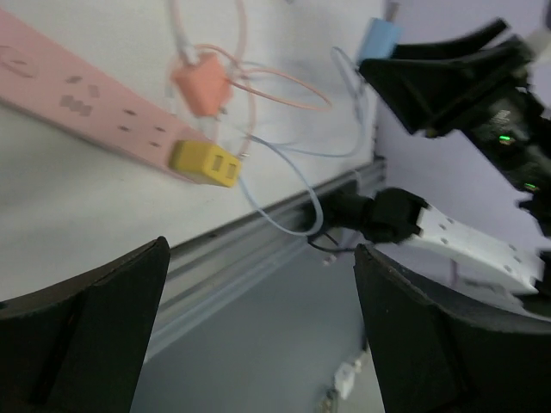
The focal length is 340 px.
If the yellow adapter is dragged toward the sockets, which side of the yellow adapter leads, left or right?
left
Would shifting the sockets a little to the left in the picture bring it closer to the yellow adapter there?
no
